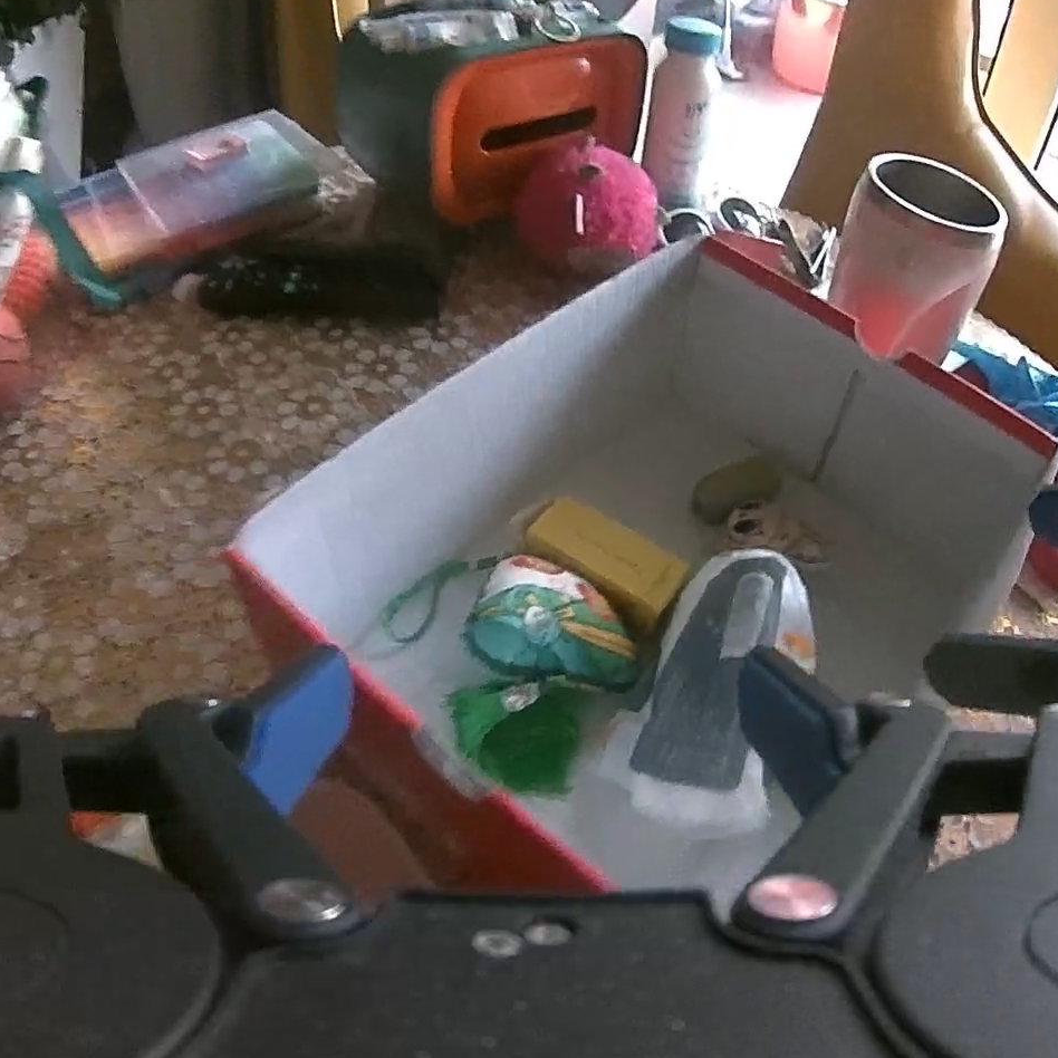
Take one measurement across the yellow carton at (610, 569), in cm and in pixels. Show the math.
True span ~ 7.4 cm
Opposite edges: (528, 521), (671, 606)
Apparent span = sqrt((671 - 528)**2 + (606 - 521)**2) = 166 px
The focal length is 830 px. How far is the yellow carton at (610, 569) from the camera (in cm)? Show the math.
Distance from the camera = focal length * true span / apparent span = 830 * 7.4 / 166 = 37.0 cm
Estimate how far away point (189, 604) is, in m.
0.366
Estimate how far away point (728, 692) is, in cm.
28.5
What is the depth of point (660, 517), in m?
0.419
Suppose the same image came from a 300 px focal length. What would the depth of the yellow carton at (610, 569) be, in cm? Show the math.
Distance from the camera = focal length * true span / apparent span = 300 * 7.4 / 166 = 13.4 cm
